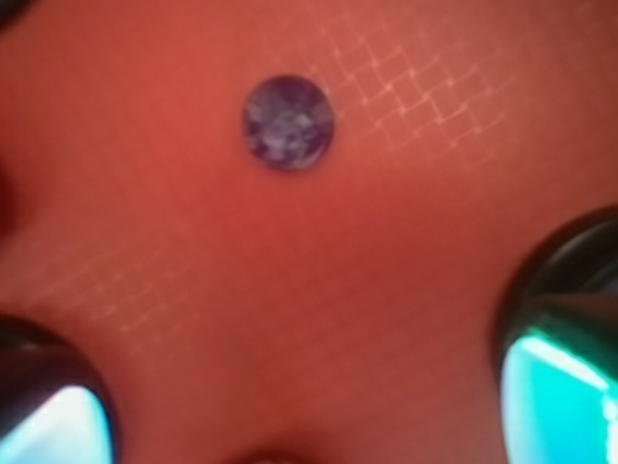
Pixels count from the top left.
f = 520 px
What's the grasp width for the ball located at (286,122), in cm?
2.4 cm.
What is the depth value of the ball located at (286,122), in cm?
13.5 cm.
